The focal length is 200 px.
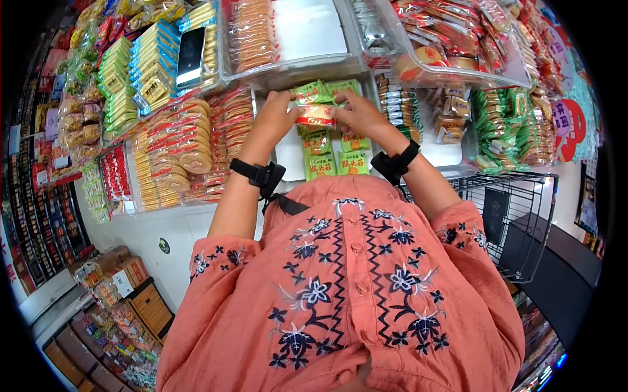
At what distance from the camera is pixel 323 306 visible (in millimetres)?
148

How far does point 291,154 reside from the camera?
543 mm

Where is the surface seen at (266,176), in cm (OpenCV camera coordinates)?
(-6.5, -3.3, 36.7)

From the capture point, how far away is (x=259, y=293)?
0.542 feet

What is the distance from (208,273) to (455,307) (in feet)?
0.96

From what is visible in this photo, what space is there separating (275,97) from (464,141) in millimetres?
592

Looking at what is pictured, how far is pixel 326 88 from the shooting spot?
473 millimetres

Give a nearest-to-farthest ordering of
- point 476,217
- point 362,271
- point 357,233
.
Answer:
point 362,271 → point 357,233 → point 476,217

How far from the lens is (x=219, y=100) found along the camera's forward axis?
0.46 m

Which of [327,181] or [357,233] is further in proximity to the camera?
[327,181]

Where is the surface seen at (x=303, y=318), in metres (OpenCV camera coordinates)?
(0.001, 0.100, 0.140)

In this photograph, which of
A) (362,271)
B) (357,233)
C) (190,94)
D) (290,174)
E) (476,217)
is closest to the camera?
(362,271)

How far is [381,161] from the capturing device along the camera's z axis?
370mm

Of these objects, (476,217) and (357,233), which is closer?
(357,233)

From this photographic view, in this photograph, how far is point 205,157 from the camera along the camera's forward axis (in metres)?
0.42

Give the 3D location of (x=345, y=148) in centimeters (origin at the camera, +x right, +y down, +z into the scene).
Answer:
(10.9, -11.6, 49.4)

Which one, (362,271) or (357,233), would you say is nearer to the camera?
(362,271)

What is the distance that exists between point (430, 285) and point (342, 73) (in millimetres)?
519

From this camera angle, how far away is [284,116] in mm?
354

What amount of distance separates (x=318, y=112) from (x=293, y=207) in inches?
8.61

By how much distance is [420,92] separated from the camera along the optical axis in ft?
1.48

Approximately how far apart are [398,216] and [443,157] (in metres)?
0.39

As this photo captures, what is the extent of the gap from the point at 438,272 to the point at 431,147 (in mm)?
463
